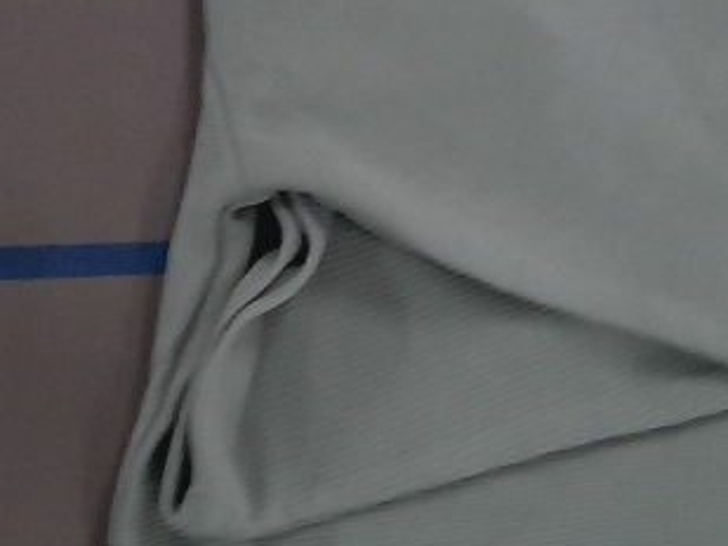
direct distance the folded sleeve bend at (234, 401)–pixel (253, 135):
8 cm.
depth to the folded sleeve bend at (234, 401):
31 cm.
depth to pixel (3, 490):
29 cm.
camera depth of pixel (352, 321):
32 cm.
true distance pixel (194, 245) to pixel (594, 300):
12 cm.
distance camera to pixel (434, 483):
31 cm.
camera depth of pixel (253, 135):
33 cm.
